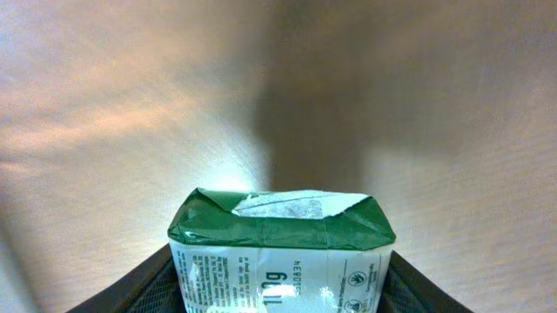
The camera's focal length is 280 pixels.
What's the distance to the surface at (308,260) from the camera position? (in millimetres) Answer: 67
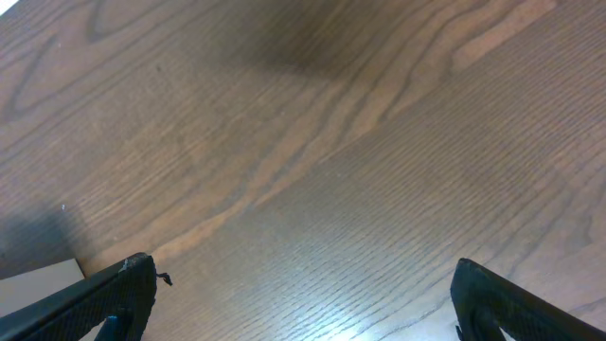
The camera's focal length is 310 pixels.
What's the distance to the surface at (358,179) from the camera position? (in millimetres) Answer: 285
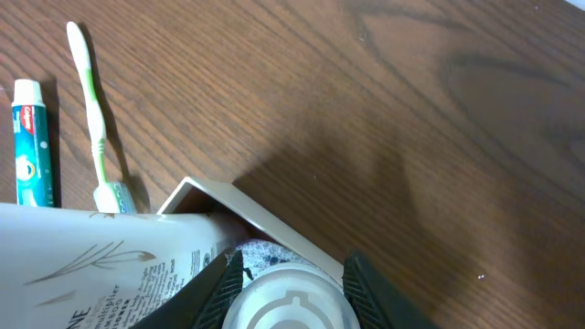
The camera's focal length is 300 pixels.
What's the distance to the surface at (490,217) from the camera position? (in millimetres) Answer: 233
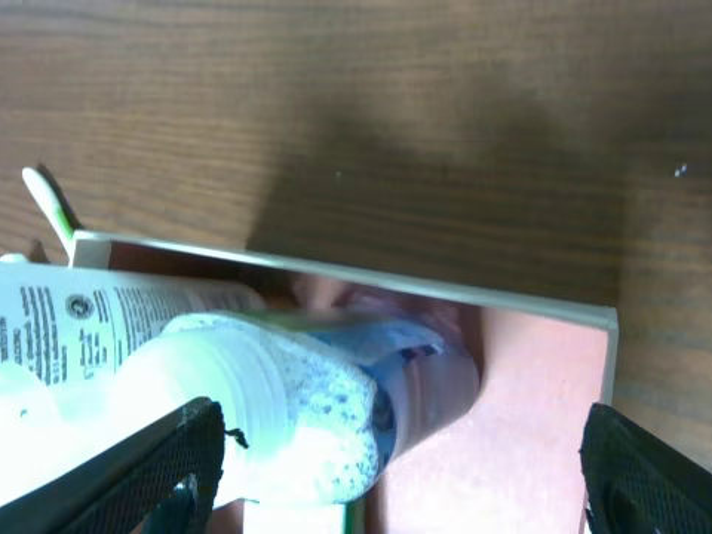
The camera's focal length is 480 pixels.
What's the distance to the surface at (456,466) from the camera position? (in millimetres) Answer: 204
